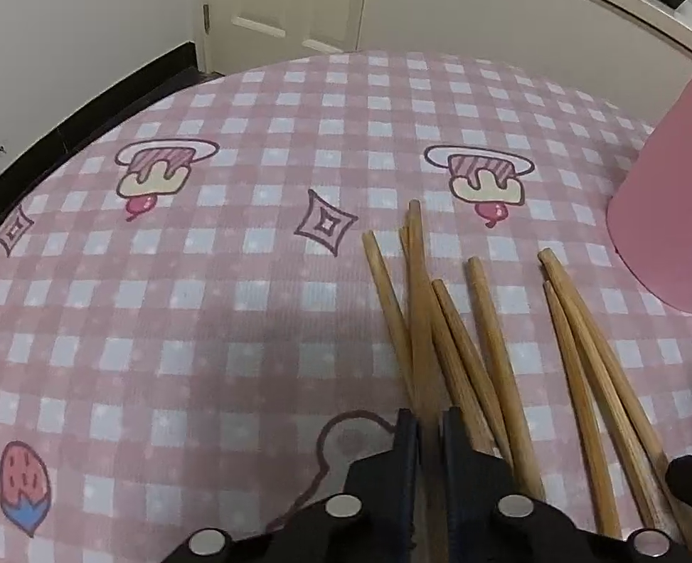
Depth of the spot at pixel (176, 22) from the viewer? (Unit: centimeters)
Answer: 127.7
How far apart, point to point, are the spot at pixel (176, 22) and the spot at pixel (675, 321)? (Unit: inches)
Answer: 64.9
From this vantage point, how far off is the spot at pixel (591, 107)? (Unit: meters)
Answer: 0.243
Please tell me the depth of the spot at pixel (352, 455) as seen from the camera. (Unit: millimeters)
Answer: 123
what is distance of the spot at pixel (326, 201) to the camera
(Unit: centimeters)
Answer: 17.7
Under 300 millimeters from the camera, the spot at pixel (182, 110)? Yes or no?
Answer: Yes.
